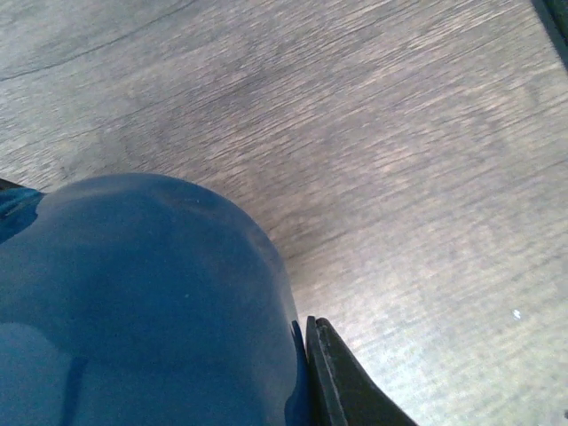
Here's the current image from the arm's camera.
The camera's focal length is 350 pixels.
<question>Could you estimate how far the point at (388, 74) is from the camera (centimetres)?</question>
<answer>12.8 cm</answer>
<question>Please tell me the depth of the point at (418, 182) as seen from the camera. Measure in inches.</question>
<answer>5.1 in</answer>
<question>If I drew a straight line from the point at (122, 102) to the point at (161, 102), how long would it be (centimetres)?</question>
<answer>1.5 cm</answer>
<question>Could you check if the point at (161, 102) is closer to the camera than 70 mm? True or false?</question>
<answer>false</answer>
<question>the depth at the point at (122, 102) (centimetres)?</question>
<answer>13.0 cm</answer>
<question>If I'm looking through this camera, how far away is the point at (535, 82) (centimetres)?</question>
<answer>12.7 cm</answer>
